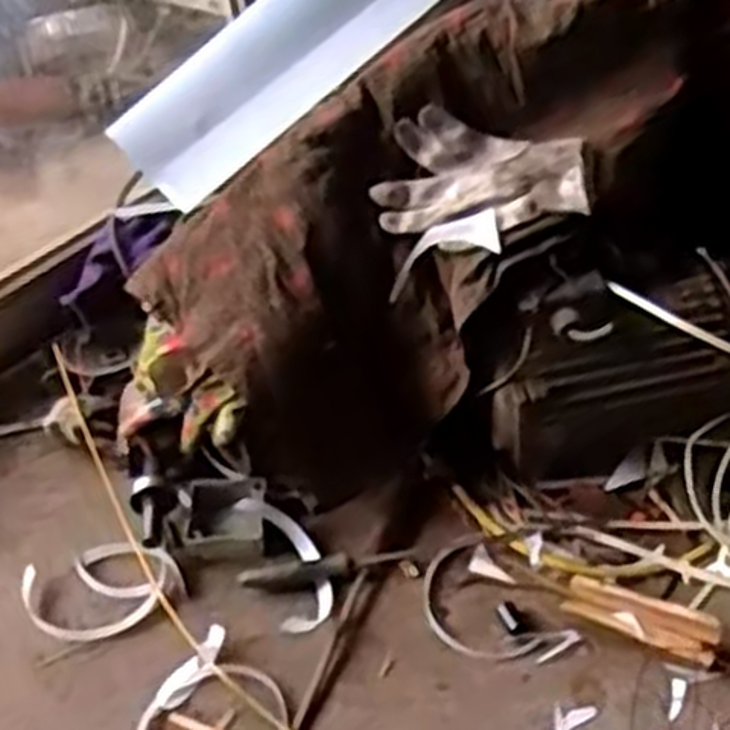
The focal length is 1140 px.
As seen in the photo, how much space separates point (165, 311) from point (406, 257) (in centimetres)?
21.9

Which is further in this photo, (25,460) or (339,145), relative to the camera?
(25,460)

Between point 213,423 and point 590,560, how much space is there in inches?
14.09

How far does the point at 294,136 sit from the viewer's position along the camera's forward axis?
40.67 inches

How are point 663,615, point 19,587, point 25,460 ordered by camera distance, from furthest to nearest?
point 25,460 > point 19,587 > point 663,615

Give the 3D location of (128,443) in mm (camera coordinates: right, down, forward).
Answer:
(-222, 73, 1106)

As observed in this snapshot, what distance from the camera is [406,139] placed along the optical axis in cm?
103.3

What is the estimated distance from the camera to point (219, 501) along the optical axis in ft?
3.61

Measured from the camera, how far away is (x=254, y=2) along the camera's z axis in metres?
1.12

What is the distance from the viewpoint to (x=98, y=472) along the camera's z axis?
1.18 meters

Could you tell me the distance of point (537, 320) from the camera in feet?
3.25

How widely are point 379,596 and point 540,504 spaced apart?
0.562 ft

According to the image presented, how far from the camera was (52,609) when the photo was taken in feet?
3.51

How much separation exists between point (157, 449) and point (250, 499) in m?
0.10

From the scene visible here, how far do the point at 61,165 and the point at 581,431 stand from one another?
2.739 ft

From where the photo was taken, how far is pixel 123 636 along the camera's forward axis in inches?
41.12

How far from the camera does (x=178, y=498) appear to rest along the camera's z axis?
1114 mm

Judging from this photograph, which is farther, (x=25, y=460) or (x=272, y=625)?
(x=25, y=460)

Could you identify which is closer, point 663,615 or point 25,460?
point 663,615

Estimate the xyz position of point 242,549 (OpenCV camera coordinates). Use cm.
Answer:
(-11.1, 16.9, 107.5)

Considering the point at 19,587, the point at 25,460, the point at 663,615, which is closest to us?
the point at 663,615

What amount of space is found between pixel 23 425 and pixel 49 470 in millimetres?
64

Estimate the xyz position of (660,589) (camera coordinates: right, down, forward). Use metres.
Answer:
(0.262, 0.198, 1.010)
